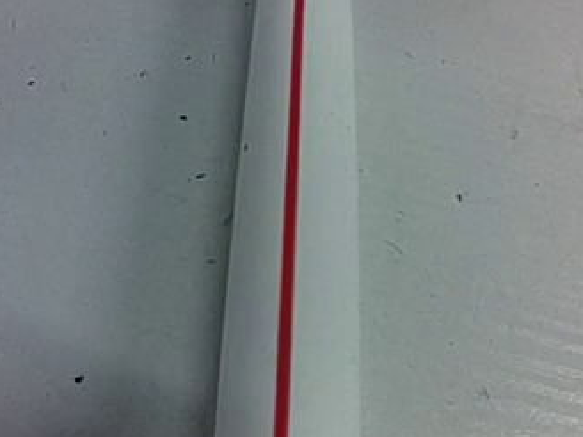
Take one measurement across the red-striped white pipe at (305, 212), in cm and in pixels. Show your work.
Real size ≈ 2.6 cm
Edges: (235, 210), (355, 214)
Size in pixels = √((355 − 235)² + (214 − 210)²) = 120 px
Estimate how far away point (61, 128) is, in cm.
14.8
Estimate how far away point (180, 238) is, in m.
0.13
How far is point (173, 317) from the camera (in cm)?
12.0
